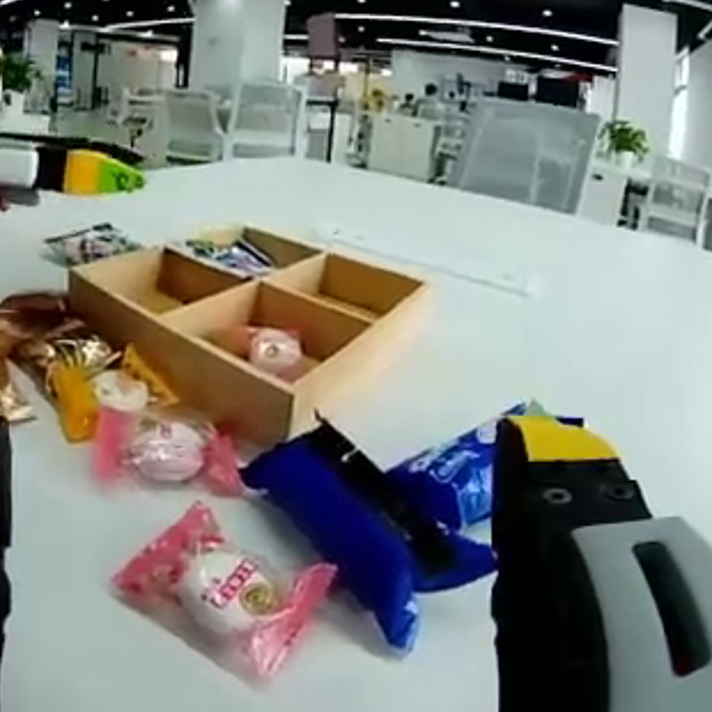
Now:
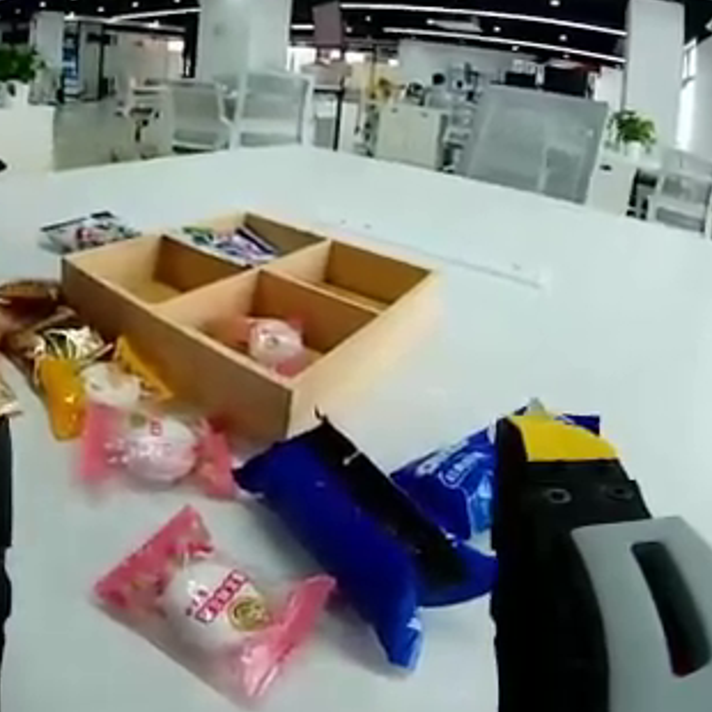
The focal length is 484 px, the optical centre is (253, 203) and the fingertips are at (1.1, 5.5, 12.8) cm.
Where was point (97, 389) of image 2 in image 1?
[107, 394]
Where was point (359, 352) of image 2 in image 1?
[355, 359]
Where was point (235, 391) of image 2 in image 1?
[239, 396]
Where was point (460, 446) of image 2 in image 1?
[451, 445]
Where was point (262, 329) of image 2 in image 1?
[263, 338]
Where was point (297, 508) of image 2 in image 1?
[300, 503]
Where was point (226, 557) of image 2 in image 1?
[235, 548]
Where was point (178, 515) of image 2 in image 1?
[189, 511]
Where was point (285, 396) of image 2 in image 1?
[287, 400]
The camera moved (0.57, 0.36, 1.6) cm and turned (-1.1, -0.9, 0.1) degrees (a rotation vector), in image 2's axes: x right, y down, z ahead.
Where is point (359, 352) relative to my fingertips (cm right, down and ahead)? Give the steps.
Match in image 1: (355, 359)
Lens distortion: small
Corrected for the turn = (355, 359) rotated by (1.1, 0.9, -0.1) degrees = (363, 349)
Parallax in x = 363 - 359 = 4 px, too small to triangulate
Estimated depth ~ 26.0 cm
Right of the camera ~ 6.0 cm
Down from the camera ~ 8.4 cm
Offset = (right, down, depth) - fingertips = (6.0, 8.4, 26.0) - (1.1, 5.5, 12.8) = (4.9, 2.9, 13.2) cm
Is that point where the fingertips would close? no
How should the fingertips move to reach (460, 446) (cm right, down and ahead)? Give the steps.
Match in image 1: (451, 445)
Lens distortion: significant, but it mostly cancels in the depth
Corrected for the turn = (451, 445) rotated by (1.1, 0.9, -0.1) degrees = (458, 435)
Parallax in y = 435 - 446 = -11 px
Pixels from centre = 435 - 203 = 232 px
Depth = (focal length * move down - pixels from centre * move ahead) / parallax = (484 * 0.36 - 232 * 1.6) / (-11) = (174.24 - 371.2) / (-11) = -196.96 / (-11) = 17.9 cm
Right of the camera ~ 9.1 cm
Down from the camera ~ 10.7 cm
Offset = (right, down, depth) - fingertips = (9.1, 10.7, 17.9) - (1.1, 5.5, 12.8) = (8.0, 5.2, 5.1) cm
Is that point where the fingertips would close? no
